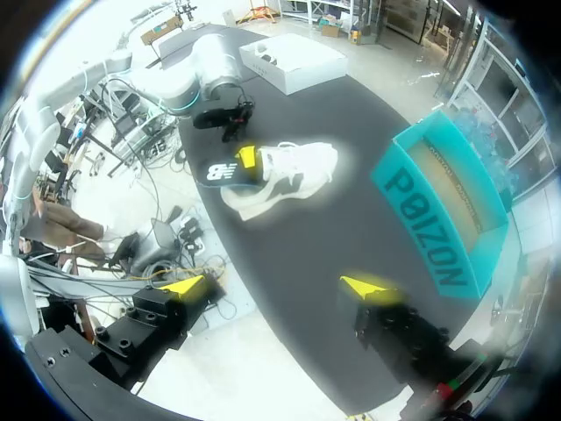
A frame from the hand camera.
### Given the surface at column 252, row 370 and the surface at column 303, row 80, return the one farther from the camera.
the surface at column 252, row 370

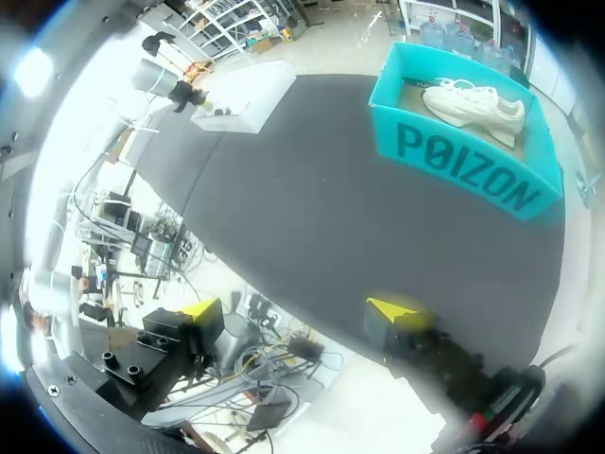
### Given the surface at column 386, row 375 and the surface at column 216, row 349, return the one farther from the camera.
the surface at column 216, row 349

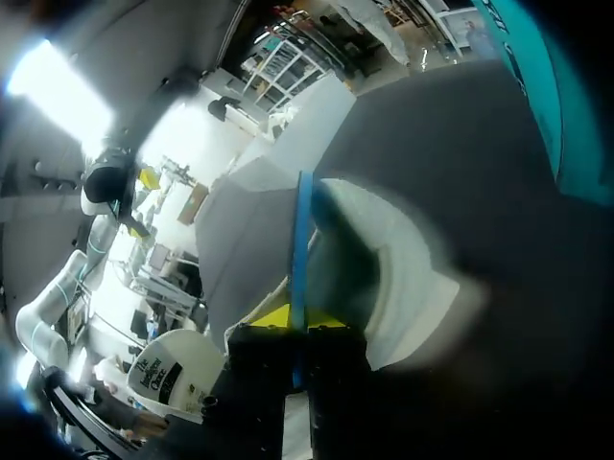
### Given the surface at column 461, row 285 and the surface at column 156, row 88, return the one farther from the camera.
the surface at column 156, row 88

